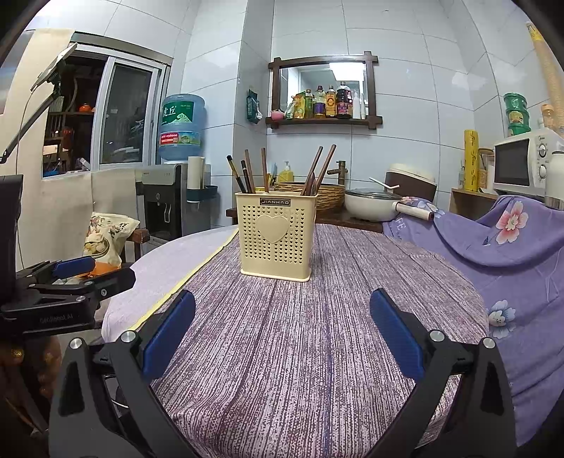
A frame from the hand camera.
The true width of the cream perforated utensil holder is 13.1 cm.
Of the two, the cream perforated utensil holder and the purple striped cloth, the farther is the cream perforated utensil holder.
